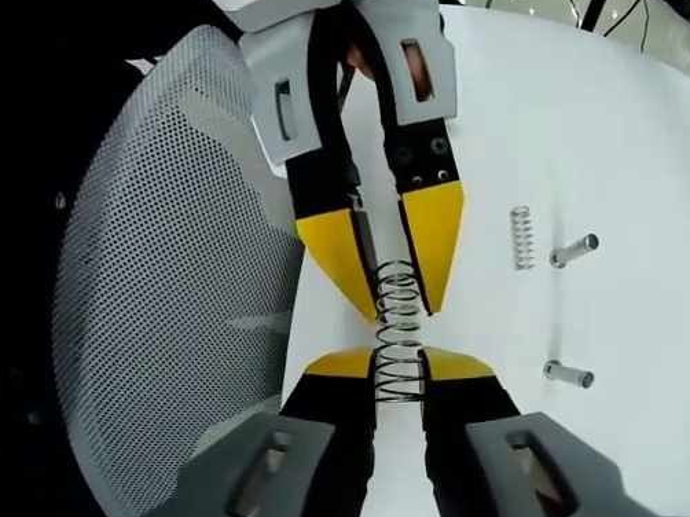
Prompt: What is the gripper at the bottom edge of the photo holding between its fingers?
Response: A large metal coil

Prompt: Please compare the thin metal pin near [577, 249] and the spot at pixel [182, 321] and say which is nearer to the camera.
Response: the thin metal pin near [577, 249]

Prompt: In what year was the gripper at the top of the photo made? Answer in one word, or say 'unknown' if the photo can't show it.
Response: Unknown

Prompt: dist the spot at pixel [461, 87] to the thin metal pin near [577, 249]?
Response: 0.216 m

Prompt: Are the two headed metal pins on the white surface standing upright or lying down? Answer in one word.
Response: Unclear

